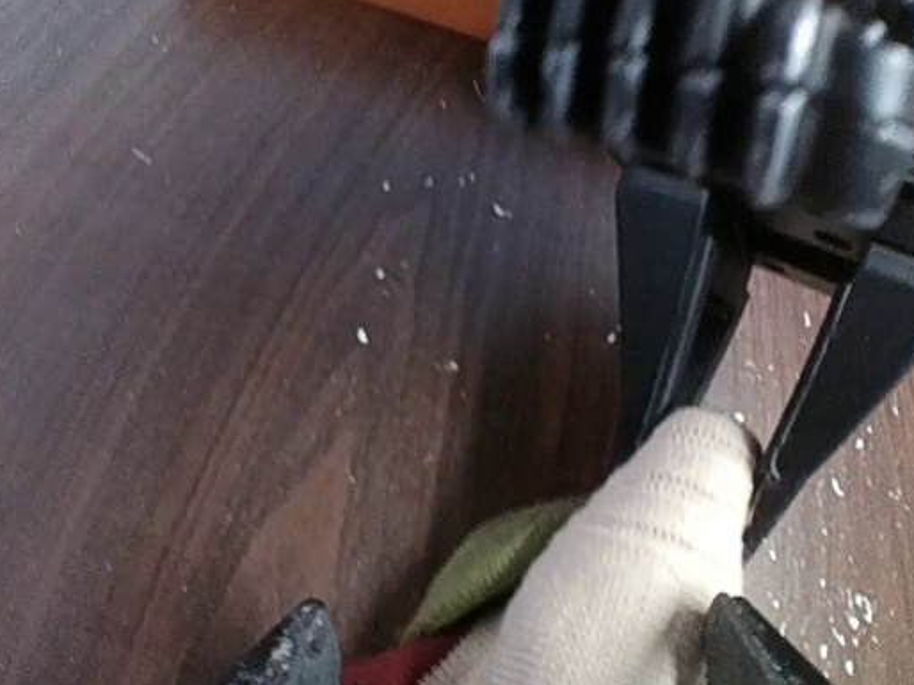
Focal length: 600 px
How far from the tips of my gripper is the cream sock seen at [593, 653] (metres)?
0.013 m.
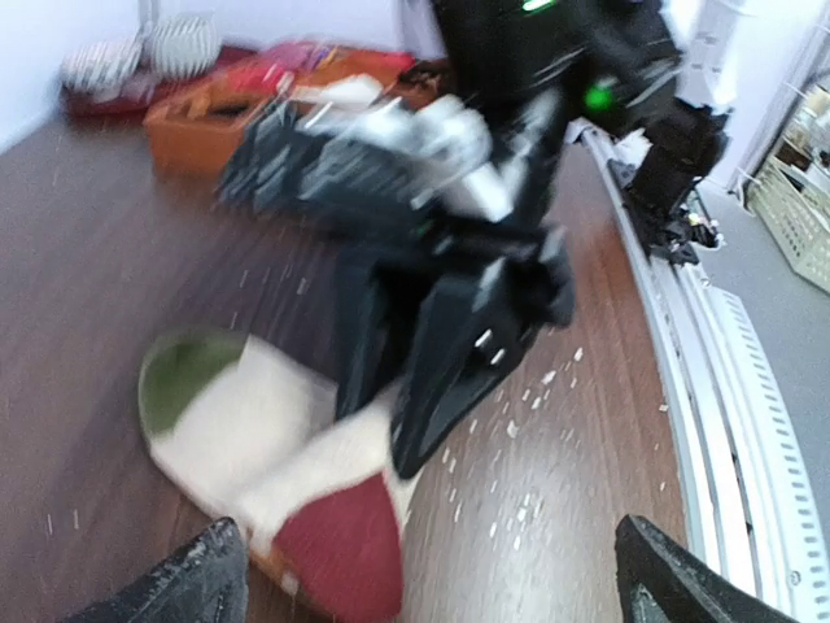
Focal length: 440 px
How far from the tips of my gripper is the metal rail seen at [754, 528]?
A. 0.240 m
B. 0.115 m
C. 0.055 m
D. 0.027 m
A
